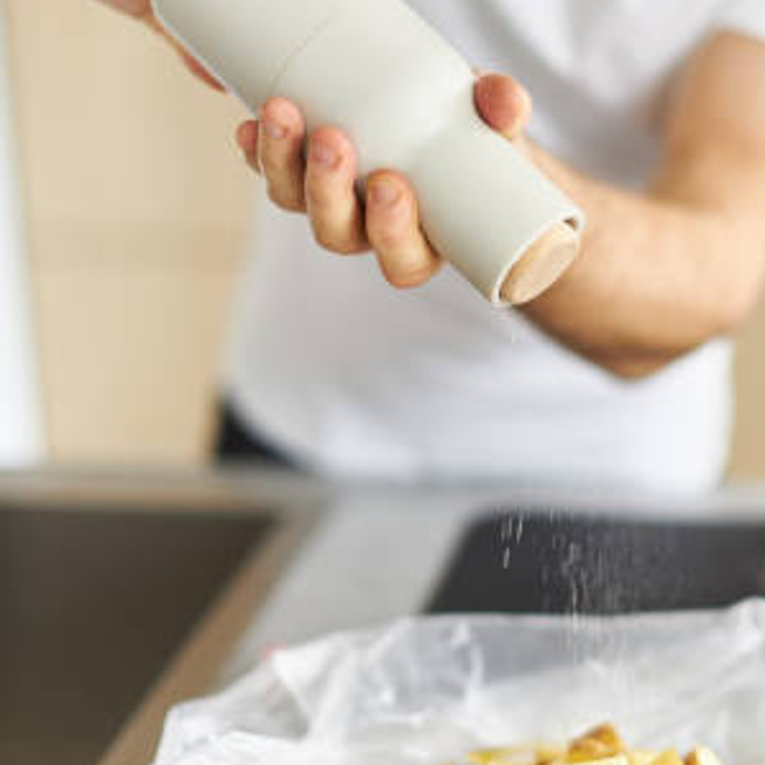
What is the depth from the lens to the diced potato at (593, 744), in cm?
63.1
